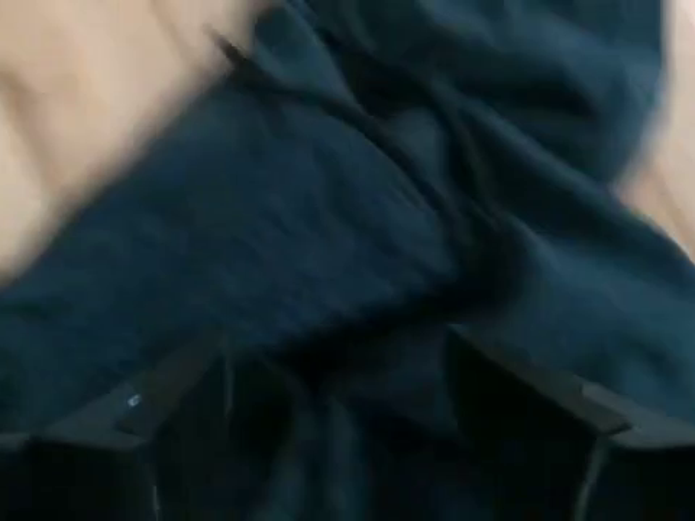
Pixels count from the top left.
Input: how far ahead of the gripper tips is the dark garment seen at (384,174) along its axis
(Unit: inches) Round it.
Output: 4 in.
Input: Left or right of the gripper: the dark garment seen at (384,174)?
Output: Right.
